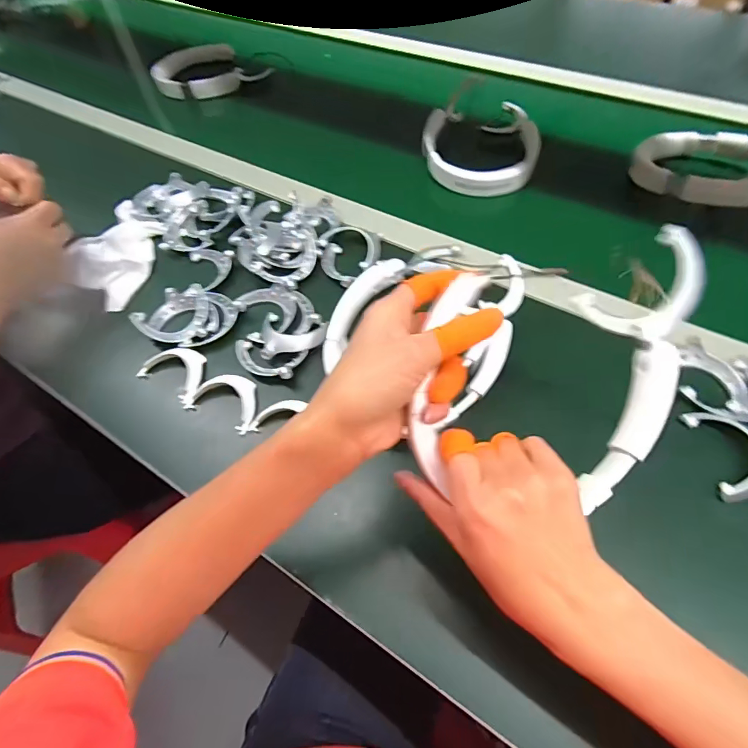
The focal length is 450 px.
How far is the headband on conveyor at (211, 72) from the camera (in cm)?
79.1
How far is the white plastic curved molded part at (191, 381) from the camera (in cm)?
44.6
